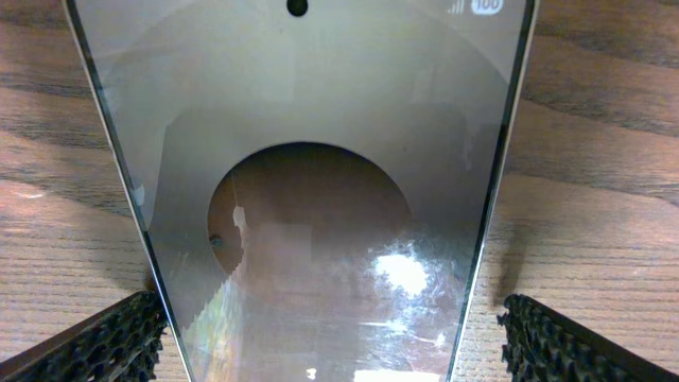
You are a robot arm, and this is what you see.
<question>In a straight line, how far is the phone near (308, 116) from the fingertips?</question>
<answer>5.6 centimetres</answer>
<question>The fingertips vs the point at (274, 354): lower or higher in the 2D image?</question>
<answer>higher</answer>
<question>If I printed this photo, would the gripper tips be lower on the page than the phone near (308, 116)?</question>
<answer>yes</answer>
